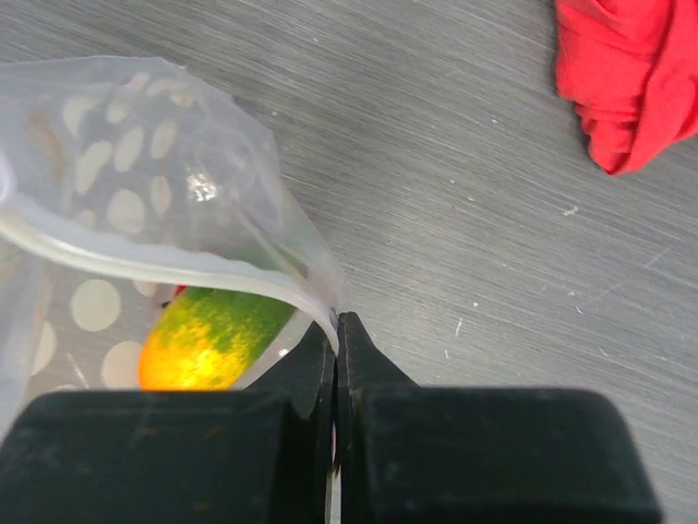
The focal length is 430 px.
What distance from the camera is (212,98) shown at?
33.1 cm

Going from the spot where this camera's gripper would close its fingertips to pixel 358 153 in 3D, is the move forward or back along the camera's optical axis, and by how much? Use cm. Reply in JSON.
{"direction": "forward", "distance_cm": 19.3}

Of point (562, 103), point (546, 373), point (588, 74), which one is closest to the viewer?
point (588, 74)

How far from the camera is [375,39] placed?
32.7 centimetres

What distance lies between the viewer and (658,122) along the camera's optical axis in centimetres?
30.4

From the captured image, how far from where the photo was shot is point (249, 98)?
329 millimetres

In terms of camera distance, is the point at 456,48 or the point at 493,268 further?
the point at 493,268

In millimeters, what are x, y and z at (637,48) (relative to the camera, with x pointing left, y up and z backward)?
(-204, 152, -294)

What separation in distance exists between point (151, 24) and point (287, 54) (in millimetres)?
102

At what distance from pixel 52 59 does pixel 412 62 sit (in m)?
0.271

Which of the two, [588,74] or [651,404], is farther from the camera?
[651,404]

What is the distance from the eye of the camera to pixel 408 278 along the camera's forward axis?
36.6 cm

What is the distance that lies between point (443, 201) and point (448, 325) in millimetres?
109

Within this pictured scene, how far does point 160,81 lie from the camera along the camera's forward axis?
0.333 m

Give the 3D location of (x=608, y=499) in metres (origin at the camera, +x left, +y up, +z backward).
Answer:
(-0.018, -0.016, -0.029)

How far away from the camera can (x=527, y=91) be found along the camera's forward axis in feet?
1.119

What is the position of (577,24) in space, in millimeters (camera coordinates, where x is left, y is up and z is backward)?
(-169, 175, -306)

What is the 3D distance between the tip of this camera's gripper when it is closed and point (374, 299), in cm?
22.0

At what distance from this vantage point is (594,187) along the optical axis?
36.0cm

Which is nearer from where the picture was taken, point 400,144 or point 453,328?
point 400,144

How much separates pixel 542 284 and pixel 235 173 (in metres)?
0.281

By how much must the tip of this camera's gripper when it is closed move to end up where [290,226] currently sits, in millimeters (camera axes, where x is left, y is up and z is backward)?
(41, 51, -200)

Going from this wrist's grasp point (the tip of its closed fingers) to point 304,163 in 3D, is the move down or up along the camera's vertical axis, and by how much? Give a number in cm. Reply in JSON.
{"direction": "up", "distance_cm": 10.0}

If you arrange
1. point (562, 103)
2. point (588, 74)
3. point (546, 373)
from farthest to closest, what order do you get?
1. point (546, 373)
2. point (562, 103)
3. point (588, 74)

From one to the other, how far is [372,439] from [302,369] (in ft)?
0.201

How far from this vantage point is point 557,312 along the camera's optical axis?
38.1cm

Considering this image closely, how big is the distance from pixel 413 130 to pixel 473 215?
0.086 m
